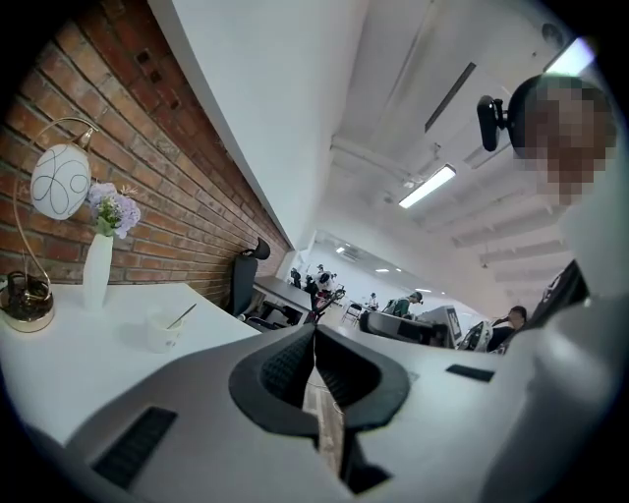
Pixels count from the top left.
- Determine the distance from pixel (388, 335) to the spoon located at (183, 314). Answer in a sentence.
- As the crow flies, pixel (388, 335) to the spoon located at (183, 314) is 690 mm.
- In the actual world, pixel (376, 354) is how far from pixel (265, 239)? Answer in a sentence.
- A straight line from pixel (376, 354) to pixel (265, 239) would be 1723 mm long.
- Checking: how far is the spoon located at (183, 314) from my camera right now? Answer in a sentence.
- From the viewpoint of this photo, the spoon located at (183, 314) is 445 mm away.
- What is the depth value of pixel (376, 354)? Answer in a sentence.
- From the lens, pixel (376, 354) is about 64 mm away.
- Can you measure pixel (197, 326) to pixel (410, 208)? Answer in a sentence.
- In the real scene, pixel (197, 326) and pixel (410, 208) are separated by 4081 mm, point to point.
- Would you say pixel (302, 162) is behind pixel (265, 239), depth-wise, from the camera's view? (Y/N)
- N
